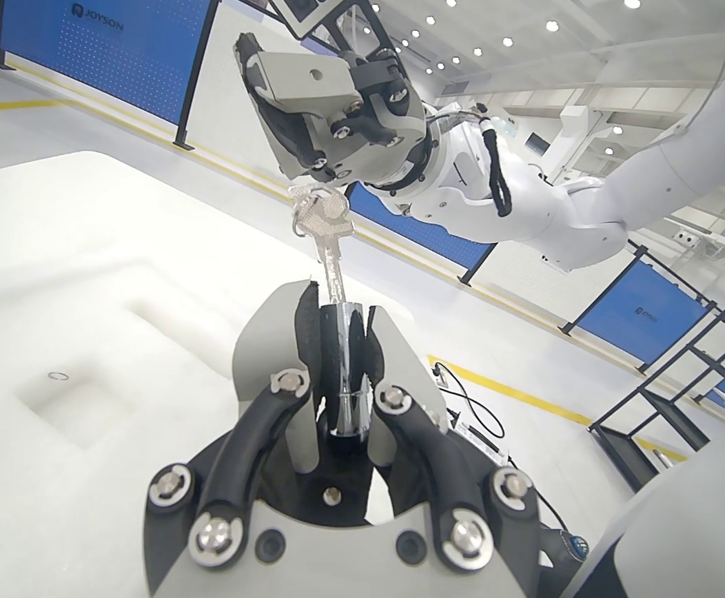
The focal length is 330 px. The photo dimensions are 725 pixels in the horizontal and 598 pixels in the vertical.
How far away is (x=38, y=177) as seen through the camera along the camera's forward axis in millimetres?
354

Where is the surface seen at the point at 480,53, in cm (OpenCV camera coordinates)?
(183.2, -380.4, 519.5)

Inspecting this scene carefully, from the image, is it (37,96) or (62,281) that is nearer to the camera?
(62,281)

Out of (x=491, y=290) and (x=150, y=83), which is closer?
(x=150, y=83)

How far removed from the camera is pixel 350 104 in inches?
5.99

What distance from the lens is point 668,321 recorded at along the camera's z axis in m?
3.695

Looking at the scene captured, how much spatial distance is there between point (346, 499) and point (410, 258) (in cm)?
327.9

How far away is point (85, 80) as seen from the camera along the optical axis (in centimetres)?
242.2

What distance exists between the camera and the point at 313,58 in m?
0.138

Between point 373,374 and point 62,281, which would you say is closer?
point 373,374

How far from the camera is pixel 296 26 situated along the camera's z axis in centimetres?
20.8

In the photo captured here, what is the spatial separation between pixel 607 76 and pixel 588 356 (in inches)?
138.73

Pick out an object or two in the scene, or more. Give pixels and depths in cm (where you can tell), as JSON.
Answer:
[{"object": "lock", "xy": [347, 364], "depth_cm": 10.9}, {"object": "silver key", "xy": [330, 241], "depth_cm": 12.2}, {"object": "small ring", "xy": [58, 375]}]

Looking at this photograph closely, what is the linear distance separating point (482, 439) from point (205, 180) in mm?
2413

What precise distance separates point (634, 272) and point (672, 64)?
233.4 cm

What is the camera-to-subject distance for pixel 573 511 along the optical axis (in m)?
1.404

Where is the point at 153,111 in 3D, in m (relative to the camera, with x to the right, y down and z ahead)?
(-1.698, -1.528, 2.577)

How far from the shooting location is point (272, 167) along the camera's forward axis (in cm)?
288.7
